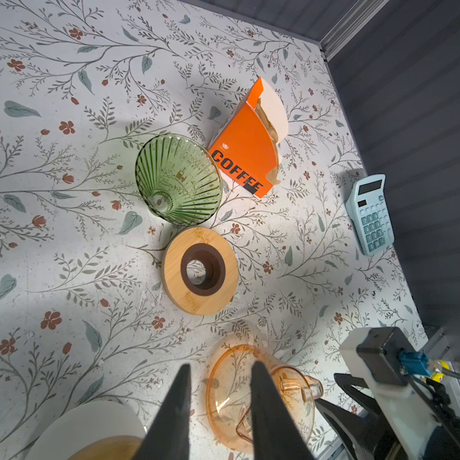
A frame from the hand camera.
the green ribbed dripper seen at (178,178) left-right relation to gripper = Left.
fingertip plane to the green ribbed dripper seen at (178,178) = 25.3 cm.
